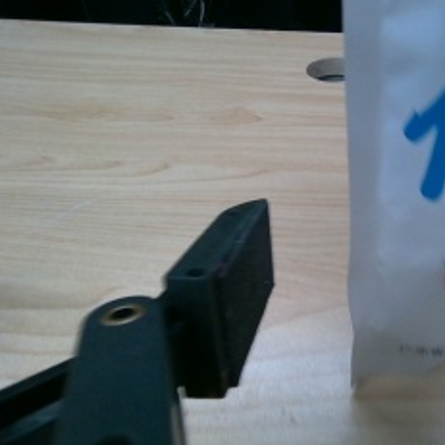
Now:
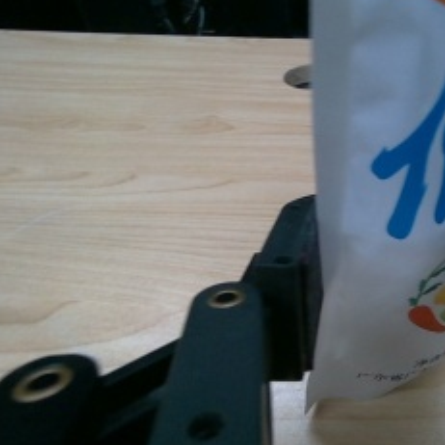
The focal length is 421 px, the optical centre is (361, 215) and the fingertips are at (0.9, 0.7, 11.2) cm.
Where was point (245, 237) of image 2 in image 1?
[285, 226]
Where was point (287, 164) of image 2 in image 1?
[319, 155]
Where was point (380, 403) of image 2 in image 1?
[423, 380]
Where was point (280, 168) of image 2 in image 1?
[312, 159]
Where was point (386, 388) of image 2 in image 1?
[428, 363]
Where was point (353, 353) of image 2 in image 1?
[394, 324]
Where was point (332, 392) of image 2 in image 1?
[374, 367]
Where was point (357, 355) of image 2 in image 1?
[397, 326]
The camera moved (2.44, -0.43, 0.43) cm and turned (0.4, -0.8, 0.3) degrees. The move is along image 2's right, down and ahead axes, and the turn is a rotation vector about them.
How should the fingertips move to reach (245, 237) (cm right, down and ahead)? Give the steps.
Match in image 1: (285, 226)
Lens distortion: small
With the camera's turn undone = (285, 226) rotated by (-0.4, 0.8, -0.3) degrees = (291, 229)
Disparity in x = 291 - 245 = 46 px
Pixels from centre = 291 - 361 = -70 px
Depth = (focal length × move right - pixels from centre × move ahead) / disparity = (421 × 2.44 - (-70) × 0.43) / 46 = (1027.24 - (-30.1)) / 46 = 1057.34 / 46 = 23.0 cm
Right of the camera = (x - centre x) × depth / focal length = (245 - 361) × 23.0 / 421 = -6.3 cm
Down from the camera = (y - centre y) × depth / focal length = (237 - 215) × 23.0 / 421 = 1.2 cm
From the fingertips = (right, down, depth) - fingertips = (-6.3, 1.2, 23.0) - (0.9, 0.7, 11.2) = (-7.2, 0.5, 11.8) cm
If I closed now, would that point be between the fingertips? no
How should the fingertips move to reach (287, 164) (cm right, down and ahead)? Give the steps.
Match in image 1: (319, 155)
Lens distortion: small
With the camera's turn undone = (319, 155) rotated by (-0.4, 0.8, -0.3) degrees = (325, 158)
Disparity in x = 325 - 287 = 38 px
Pixels from centre = 325 - 361 = -36 px
Depth = (focal length × move right - pixels from centre × move ahead) / disparity = (421 × 2.44 - (-36) × 0.43) / 38 = (1027.24 - (-15.48)) / 38 = 1042.72 / 38 = 27.4 cm
Right of the camera = (x - centre x) × depth / focal length = (287 - 361) × 27.4 / 421 = -4.8 cm
Down from the camera = (y - centre y) × depth / focal length = (164 - 215) × 27.4 / 421 = -3.3 cm
From the fingertips = (right, down, depth) - fingertips = (-4.8, -3.3, 27.4) - (0.9, 0.7, 11.2) = (-5.7, -4.0, 16.2) cm
If I closed now, would that point be between the fingertips? no
